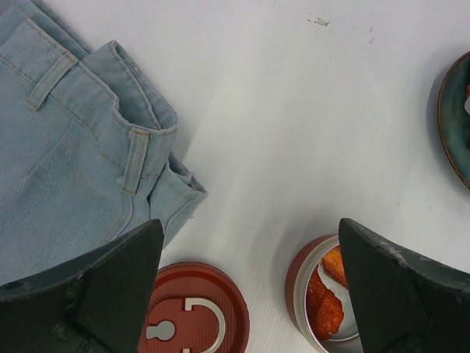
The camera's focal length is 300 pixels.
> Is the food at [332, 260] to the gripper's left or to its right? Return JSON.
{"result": "right"}
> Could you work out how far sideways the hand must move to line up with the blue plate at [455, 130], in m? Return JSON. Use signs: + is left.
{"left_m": -0.25}
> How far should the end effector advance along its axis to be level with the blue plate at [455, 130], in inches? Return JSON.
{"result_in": 8}
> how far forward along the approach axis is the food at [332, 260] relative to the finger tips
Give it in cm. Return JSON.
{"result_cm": 5}
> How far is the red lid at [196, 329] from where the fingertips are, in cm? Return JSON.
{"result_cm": 17}
